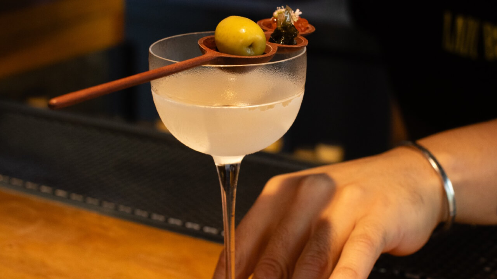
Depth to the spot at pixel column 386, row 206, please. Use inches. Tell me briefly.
About 20.5 in.

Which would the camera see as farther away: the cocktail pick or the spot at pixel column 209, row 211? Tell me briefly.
The spot at pixel column 209, row 211, I'd say.

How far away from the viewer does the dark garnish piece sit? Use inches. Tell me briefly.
17.5 in or so.

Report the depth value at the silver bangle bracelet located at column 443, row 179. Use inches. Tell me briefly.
Estimated at 22.0 in.

